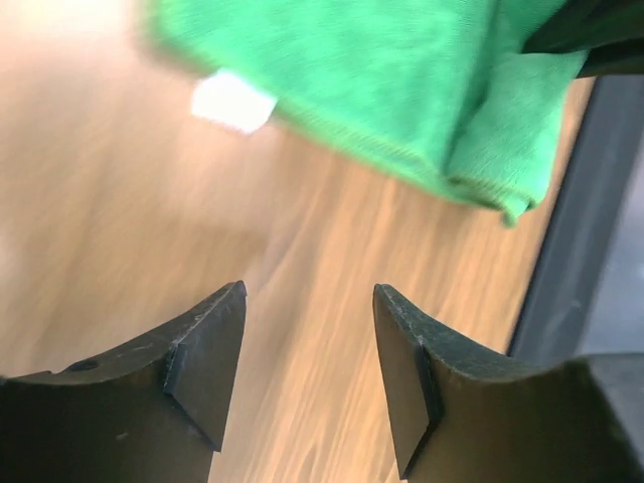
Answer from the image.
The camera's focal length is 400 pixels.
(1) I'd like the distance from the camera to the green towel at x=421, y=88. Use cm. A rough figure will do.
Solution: 21 centimetres
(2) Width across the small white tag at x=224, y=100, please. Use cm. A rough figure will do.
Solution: 2 centimetres
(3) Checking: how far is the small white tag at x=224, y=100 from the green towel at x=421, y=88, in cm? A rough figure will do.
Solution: 11 centimetres
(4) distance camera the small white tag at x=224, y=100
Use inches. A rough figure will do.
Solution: 6 inches
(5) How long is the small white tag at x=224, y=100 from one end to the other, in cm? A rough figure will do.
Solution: 3 centimetres
